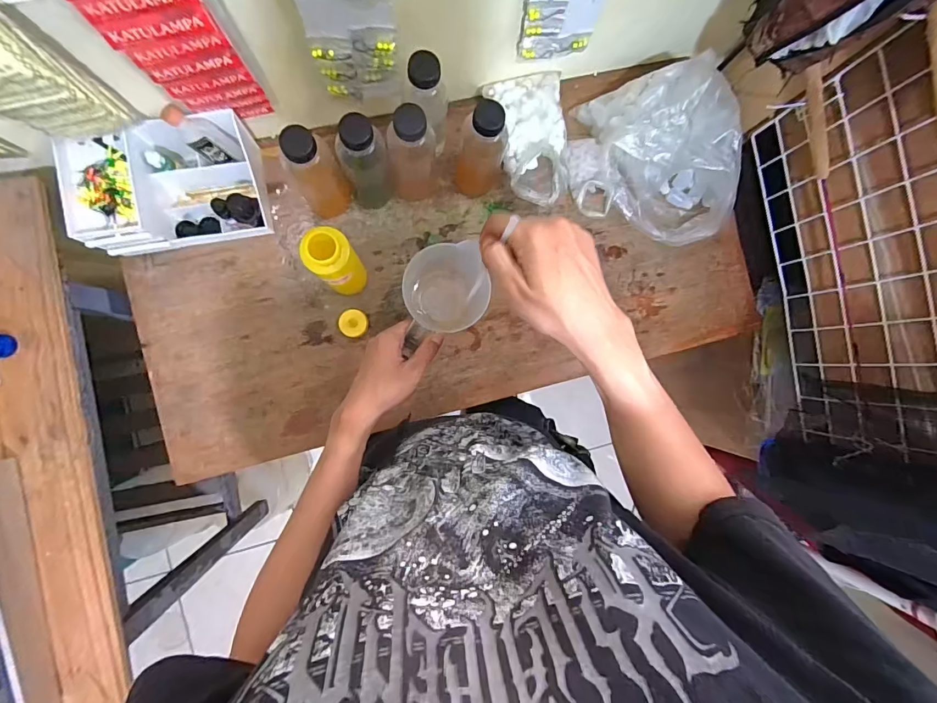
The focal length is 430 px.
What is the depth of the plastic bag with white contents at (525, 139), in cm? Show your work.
Edges: (519, 76), (546, 206)
Real span ≈ 21.4 cm
Span in pixels = √((546 - 519)² + (206 - 76)²) = 133 px
Distance from the camera = focal length · real span / span in pixels = 430 · 21.4 / 133 = 69.2 cm
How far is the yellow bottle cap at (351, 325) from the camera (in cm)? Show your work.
Edges: (337, 323), (369, 323)
Real span ≈ 5.0 cm
Span in pixels = 369 - 337 = 32 px
Distance from the camera = focal length · real span / span in pixels = 430 · 5.0 / 32 = 67.2 cm
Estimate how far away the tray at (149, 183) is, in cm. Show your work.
Edges: (60, 199), (262, 165)
Real span ≈ 29.4 cm
Span in pixels = √((262 - 60)² + (199 - 165)²) = 205 px
Distance from the camera = focal length · real span / span in pixels = 430 · 29.4 / 205 = 61.7 cm
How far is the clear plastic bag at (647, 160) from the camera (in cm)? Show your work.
Edges: (642, 75), (708, 238)
Real span ≈ 27.5 cm
Span in pixels = √((708 - 642)² + (238 - 75)²) = 176 px
Distance from the camera = focal length · real span / span in pixels = 430 · 27.5 / 176 = 67.2 cm
